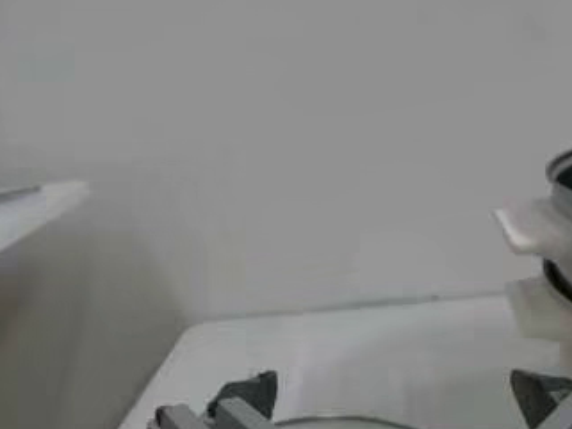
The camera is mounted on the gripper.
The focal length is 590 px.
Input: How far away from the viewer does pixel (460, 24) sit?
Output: 64.3 centimeters
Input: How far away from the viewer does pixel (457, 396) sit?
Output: 52.4 centimeters
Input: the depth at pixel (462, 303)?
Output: 70.9 centimeters
